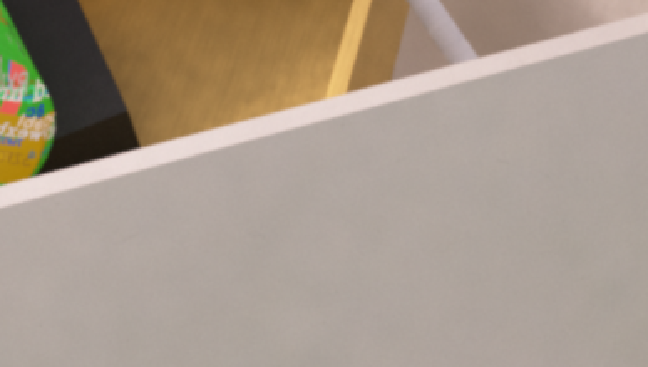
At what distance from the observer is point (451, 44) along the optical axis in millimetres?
455

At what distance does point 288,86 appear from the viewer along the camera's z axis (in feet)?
1.553

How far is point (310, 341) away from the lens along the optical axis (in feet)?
1.190

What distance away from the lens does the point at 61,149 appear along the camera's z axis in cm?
44.5
